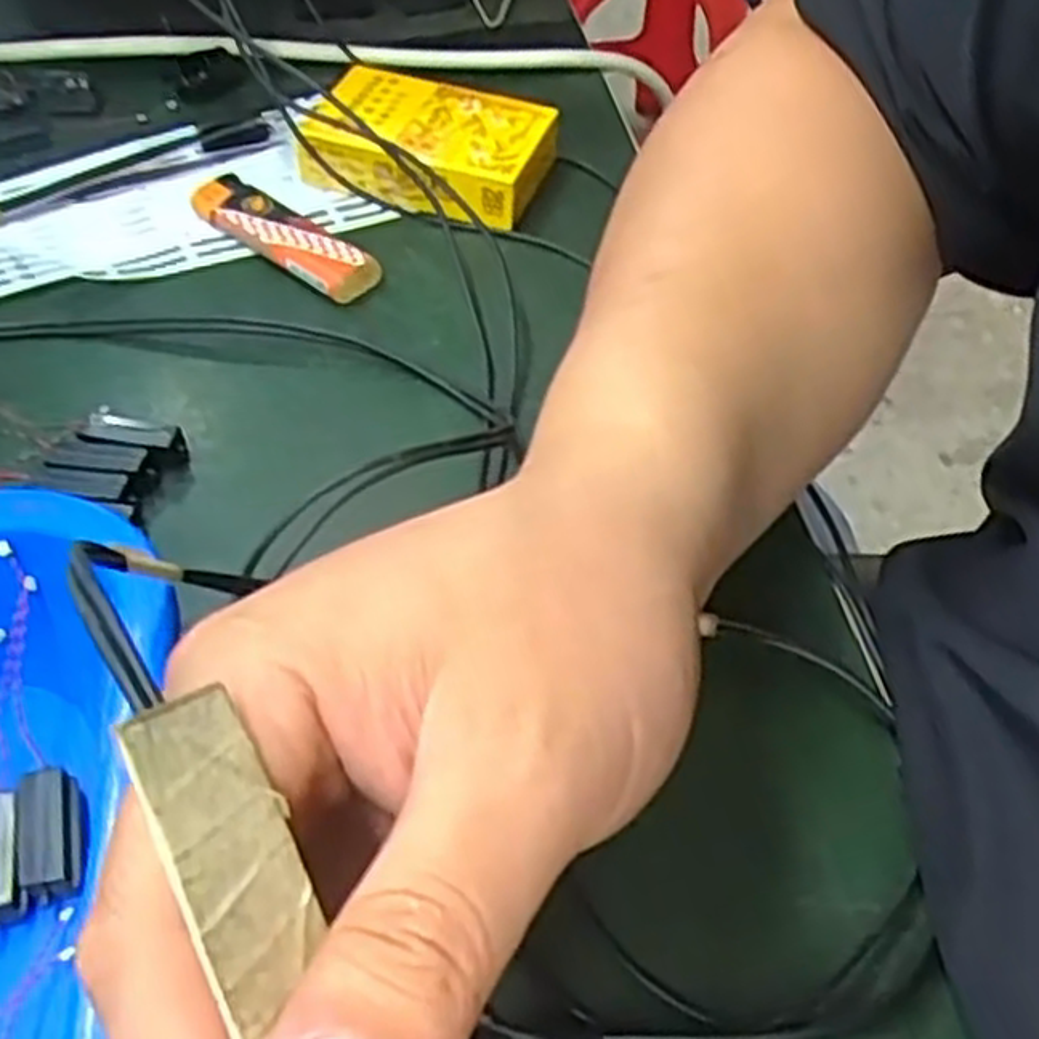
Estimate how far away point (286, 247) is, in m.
0.398
